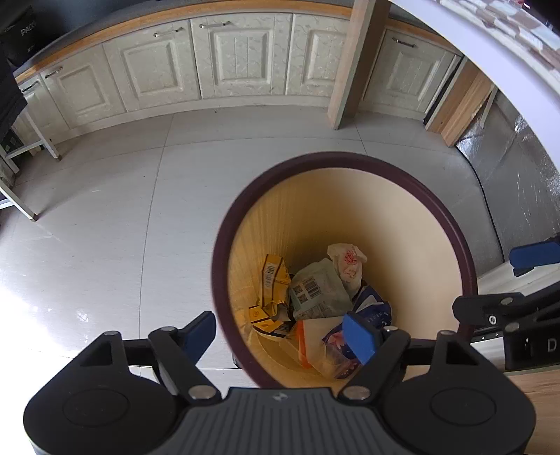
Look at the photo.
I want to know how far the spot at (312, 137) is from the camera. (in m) 0.932
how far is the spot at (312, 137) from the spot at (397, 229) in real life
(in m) 0.765
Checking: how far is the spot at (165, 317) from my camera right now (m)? 0.656
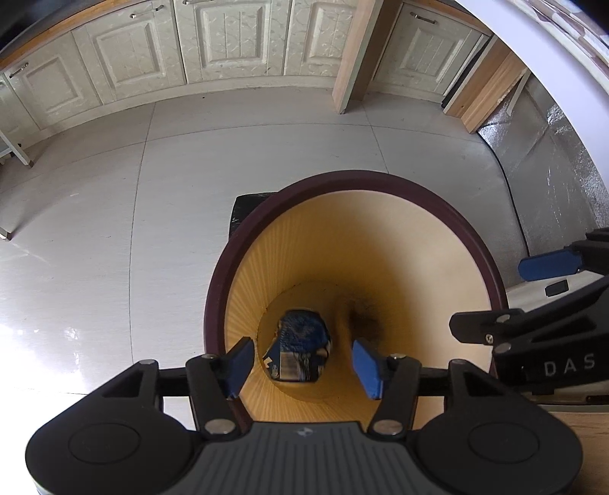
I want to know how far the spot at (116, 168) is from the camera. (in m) 0.726
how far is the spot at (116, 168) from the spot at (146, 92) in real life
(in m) 0.321
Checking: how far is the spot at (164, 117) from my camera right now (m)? 0.796
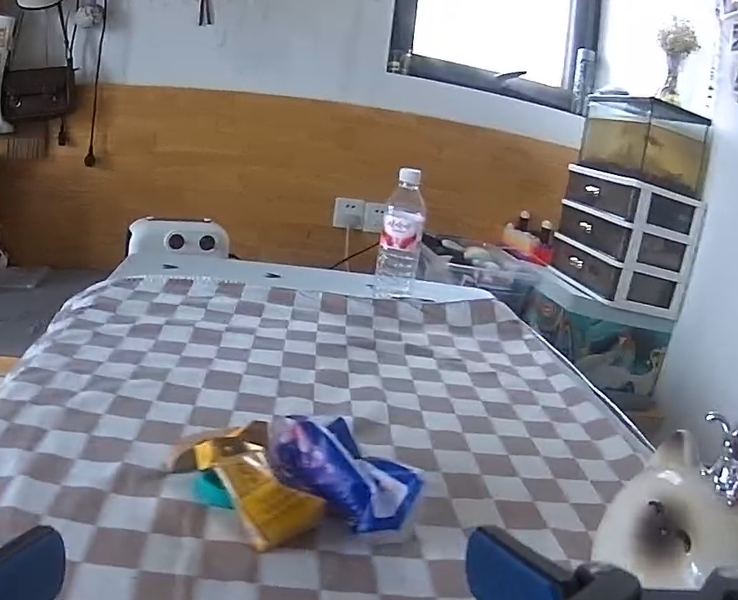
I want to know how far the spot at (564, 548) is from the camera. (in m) 0.434
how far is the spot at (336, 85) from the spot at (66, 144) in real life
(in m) 0.761
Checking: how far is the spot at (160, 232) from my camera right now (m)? 1.293
